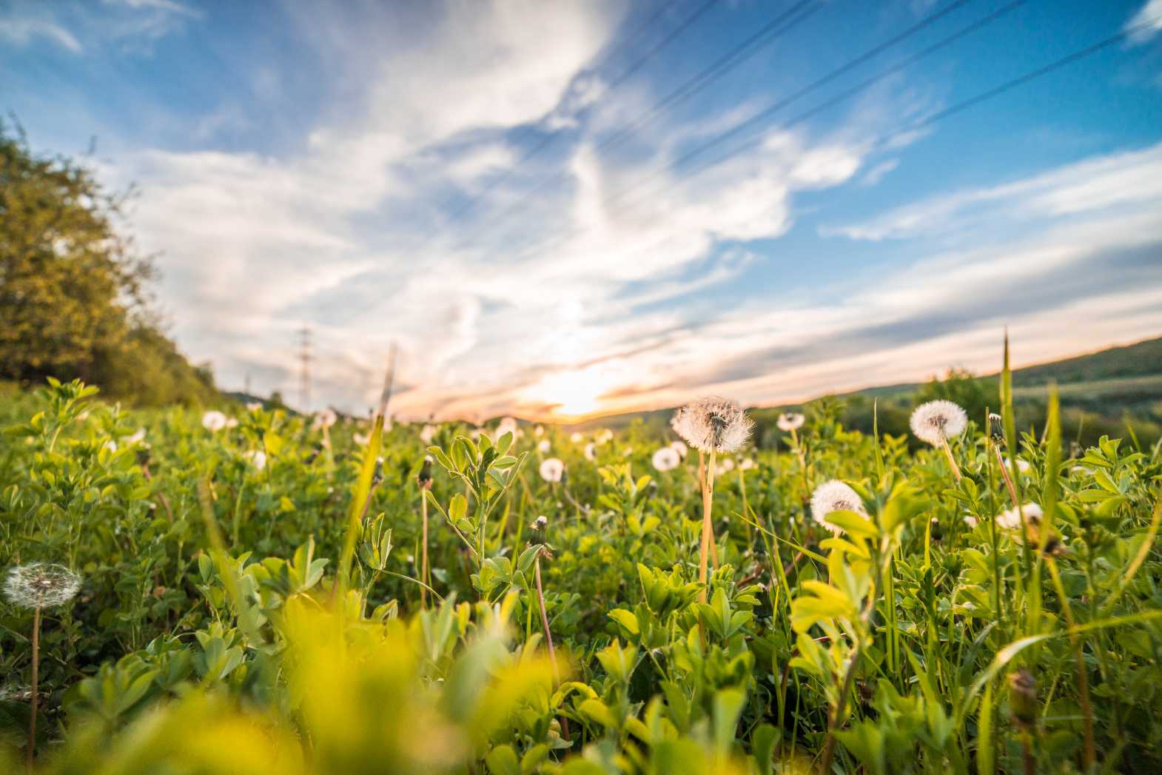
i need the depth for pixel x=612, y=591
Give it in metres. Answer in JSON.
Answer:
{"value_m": 0.423}
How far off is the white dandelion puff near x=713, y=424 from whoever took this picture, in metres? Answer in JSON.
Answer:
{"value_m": 0.363}
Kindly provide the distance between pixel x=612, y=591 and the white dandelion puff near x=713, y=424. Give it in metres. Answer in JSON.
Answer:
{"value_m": 0.136}
